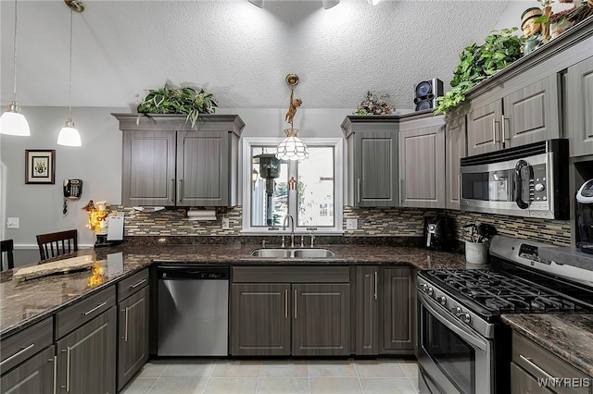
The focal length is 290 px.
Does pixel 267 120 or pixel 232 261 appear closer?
pixel 232 261

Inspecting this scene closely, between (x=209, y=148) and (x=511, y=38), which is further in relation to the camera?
(x=209, y=148)

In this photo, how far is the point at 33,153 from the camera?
3172 mm

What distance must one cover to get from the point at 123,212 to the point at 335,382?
271 centimetres

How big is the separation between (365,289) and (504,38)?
83.8 inches

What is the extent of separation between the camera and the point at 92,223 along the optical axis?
3.07 meters

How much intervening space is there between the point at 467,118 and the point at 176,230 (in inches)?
117

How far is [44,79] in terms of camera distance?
9.56 feet

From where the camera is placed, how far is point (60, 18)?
245 cm

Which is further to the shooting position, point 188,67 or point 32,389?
point 188,67

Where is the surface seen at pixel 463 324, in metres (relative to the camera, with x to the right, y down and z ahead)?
(0.85, 0.64, 1.47)

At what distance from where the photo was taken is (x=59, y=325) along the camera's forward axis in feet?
4.72

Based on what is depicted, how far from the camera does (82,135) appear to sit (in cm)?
320

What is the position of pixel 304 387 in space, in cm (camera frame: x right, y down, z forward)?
(6, 144, 219)

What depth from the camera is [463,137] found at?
2.30 meters

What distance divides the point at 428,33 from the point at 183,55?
7.31 ft

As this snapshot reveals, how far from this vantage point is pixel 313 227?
3.23m

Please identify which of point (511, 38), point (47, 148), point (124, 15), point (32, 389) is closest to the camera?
point (32, 389)

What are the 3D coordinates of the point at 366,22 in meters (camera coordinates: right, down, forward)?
(0.60, -1.50, 2.49)

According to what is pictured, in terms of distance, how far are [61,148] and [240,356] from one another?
115 inches

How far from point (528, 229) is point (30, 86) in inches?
185

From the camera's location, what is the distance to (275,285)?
8.13ft

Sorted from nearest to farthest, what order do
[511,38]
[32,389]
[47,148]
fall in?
[32,389] < [511,38] < [47,148]
